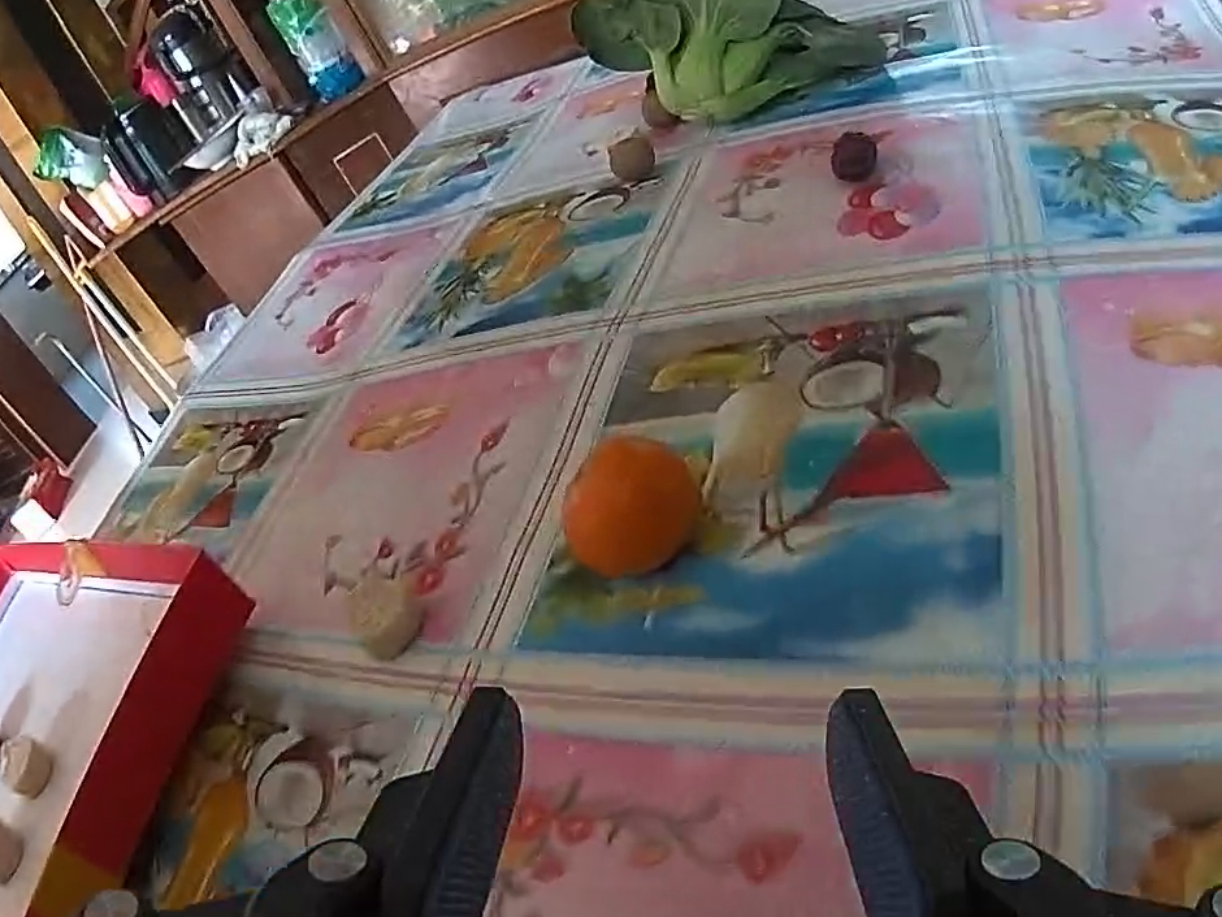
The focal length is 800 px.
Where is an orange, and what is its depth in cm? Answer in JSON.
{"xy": [628, 514], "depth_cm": 18.3}
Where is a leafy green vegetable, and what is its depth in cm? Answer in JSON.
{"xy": [722, 33], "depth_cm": 33.9}
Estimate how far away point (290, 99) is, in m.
1.247
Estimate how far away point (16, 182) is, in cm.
142.2
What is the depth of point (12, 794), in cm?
21.9
